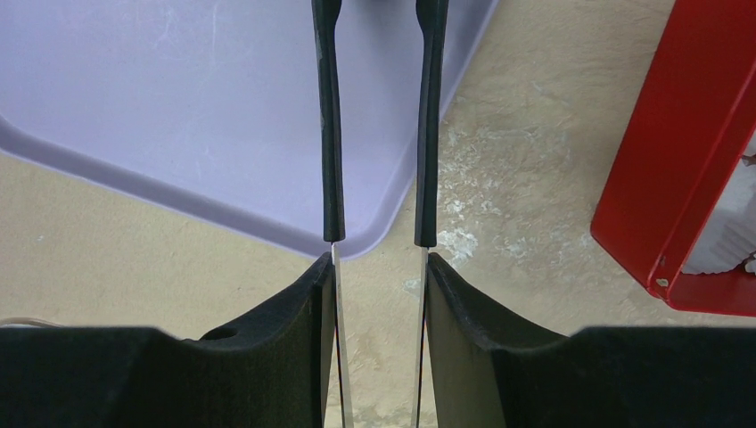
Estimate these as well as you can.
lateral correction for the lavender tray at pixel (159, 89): left
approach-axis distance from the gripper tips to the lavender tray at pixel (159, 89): 84 millimetres
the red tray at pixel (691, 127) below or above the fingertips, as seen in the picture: above
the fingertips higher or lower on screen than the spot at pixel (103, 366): higher
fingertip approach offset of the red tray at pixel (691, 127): 49 millimetres
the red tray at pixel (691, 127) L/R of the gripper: right
